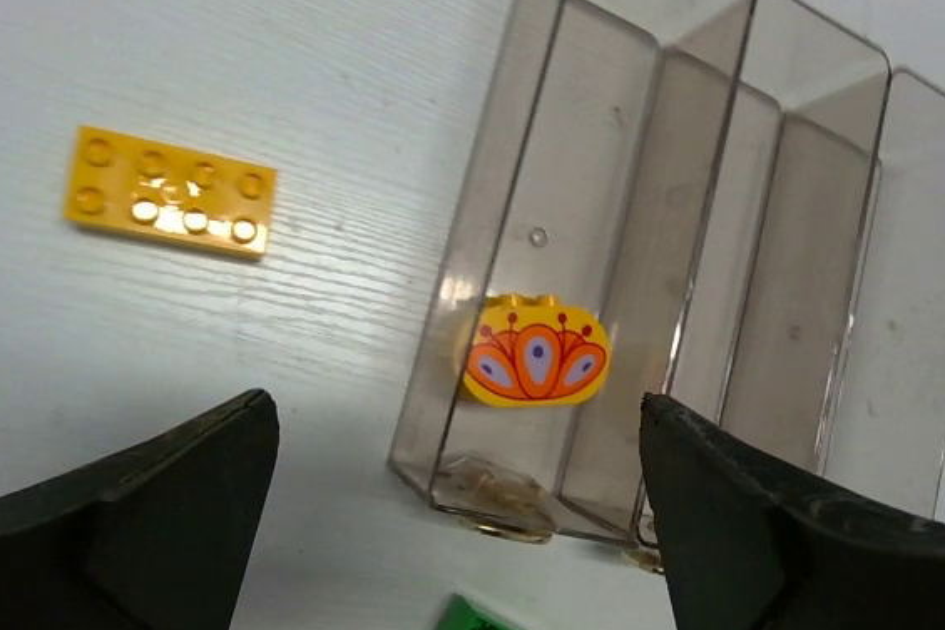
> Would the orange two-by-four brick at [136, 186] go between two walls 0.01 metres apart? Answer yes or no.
no
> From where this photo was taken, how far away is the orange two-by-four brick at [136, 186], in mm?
215 millimetres
